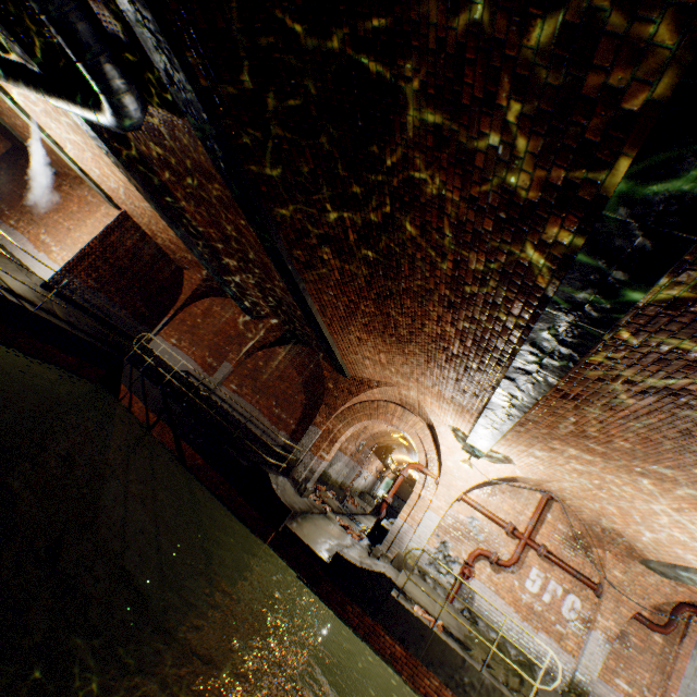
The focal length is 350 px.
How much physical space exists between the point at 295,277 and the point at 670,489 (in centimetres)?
777

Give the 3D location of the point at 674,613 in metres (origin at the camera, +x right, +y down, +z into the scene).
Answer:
(8.63, 7.01, 9.22)

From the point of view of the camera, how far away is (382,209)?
4.53m

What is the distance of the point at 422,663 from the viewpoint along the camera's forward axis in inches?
321

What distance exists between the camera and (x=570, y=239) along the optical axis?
2869 millimetres

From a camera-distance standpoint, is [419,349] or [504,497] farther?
[504,497]

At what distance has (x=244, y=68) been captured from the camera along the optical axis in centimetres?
372

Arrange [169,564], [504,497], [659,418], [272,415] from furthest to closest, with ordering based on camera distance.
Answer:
[272,415], [504,497], [169,564], [659,418]

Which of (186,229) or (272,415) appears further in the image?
(272,415)

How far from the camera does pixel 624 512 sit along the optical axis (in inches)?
314

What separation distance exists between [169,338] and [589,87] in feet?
57.9

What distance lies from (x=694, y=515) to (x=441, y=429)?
596 centimetres

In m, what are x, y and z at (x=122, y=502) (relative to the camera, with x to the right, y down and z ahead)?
(-7.26, 4.95, 11.20)

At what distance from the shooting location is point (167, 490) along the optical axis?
36.4 ft

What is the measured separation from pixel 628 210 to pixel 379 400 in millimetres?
11496

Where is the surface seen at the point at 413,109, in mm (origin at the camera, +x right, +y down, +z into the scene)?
(580, -2141, 3121)

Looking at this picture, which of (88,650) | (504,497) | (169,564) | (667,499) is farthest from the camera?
(504,497)

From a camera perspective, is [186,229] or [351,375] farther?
[351,375]

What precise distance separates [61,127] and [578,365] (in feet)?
46.4

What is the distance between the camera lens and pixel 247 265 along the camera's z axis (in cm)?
1039

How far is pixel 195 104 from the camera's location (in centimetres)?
427

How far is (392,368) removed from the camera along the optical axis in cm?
1001

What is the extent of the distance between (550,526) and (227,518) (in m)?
9.81
